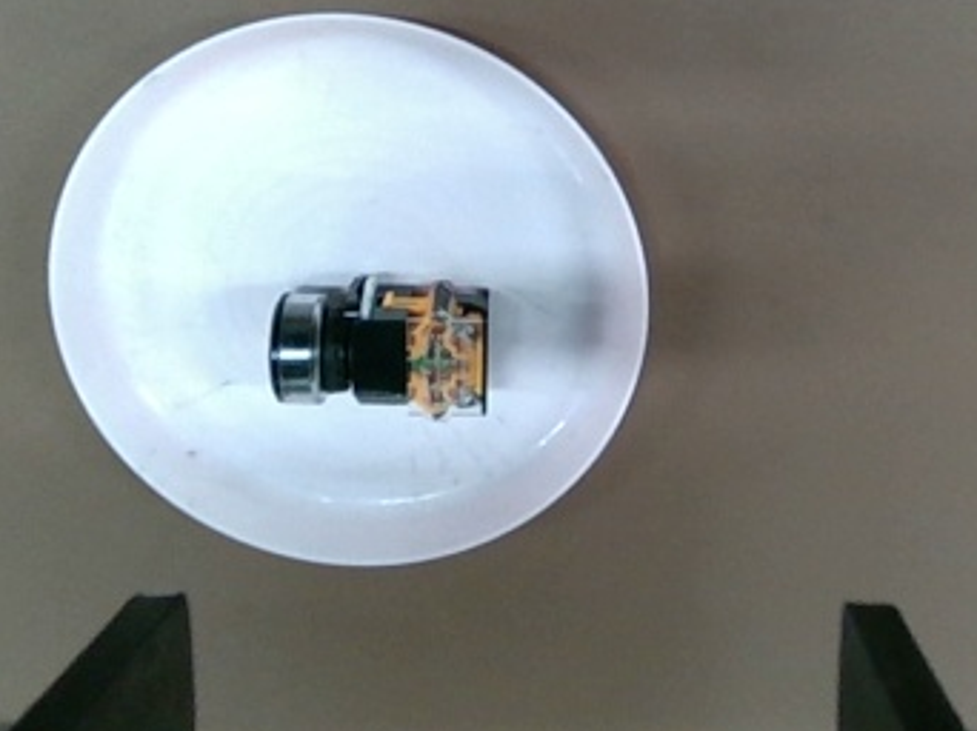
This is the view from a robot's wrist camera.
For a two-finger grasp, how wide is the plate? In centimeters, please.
The plate: about 18.4 cm.
